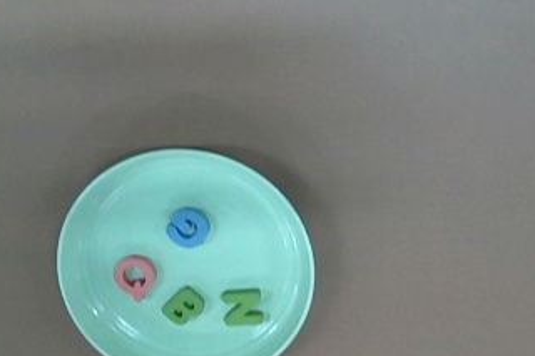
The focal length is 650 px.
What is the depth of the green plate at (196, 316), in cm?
49.8
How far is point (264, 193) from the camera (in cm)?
49.2
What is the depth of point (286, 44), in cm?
47.1
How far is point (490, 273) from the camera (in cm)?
52.3
